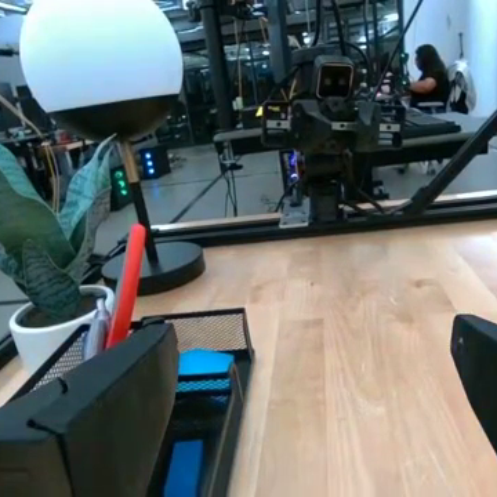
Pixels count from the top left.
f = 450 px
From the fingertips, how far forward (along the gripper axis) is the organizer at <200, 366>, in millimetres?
around 236 mm
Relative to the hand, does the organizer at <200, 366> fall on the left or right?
left
